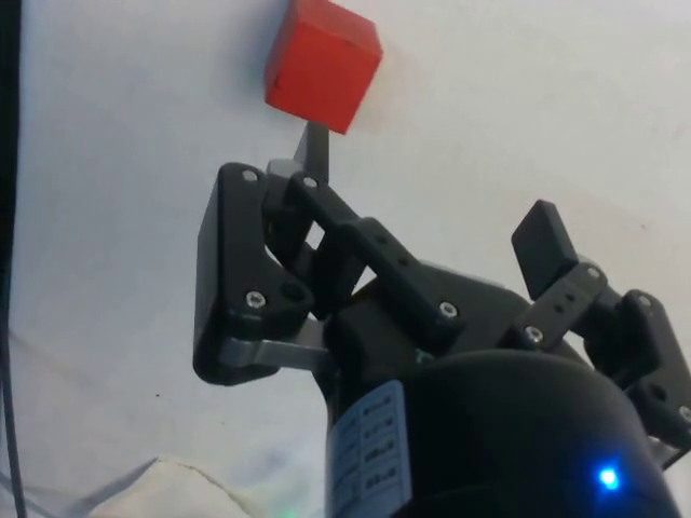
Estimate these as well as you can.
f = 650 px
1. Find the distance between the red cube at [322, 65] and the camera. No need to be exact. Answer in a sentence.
The red cube at [322, 65] lies at roughly 0.34 m from the camera.
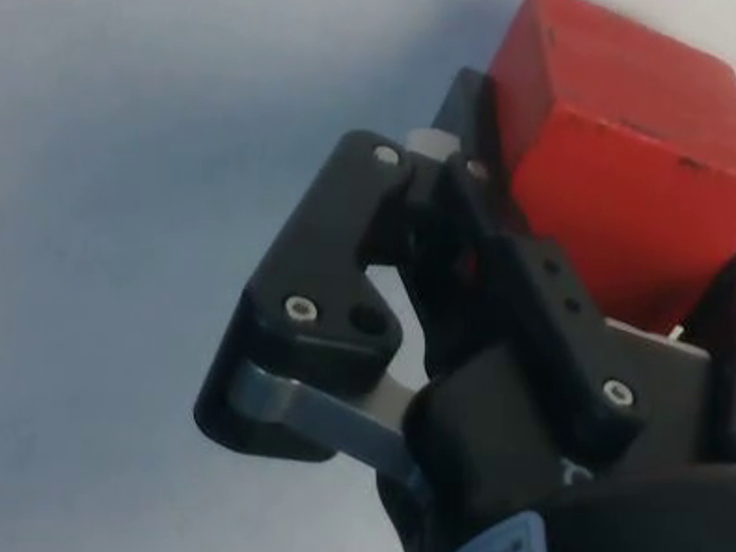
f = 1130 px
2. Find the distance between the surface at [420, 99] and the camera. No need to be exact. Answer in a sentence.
The surface at [420, 99] lies at roughly 0.28 m from the camera.
